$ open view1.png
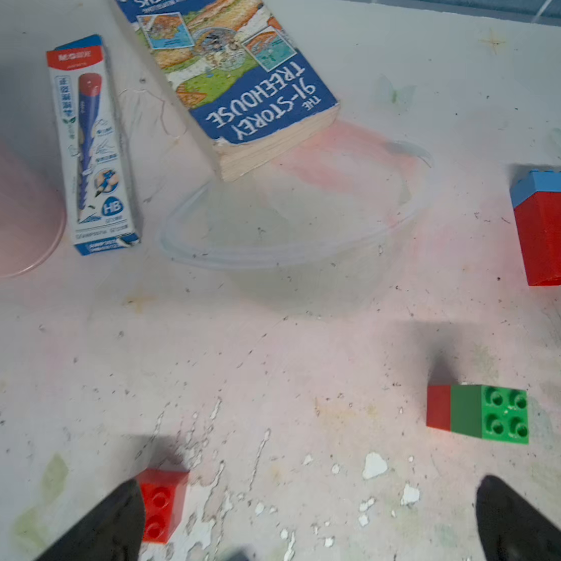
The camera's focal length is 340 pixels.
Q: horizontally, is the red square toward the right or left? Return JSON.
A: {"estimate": "left"}
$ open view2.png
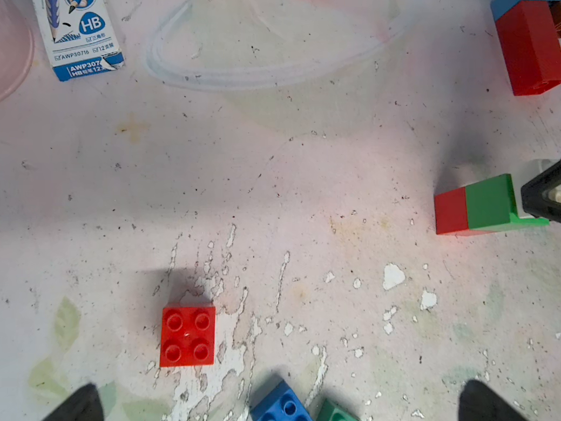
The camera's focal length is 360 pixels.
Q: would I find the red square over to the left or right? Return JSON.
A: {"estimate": "left"}
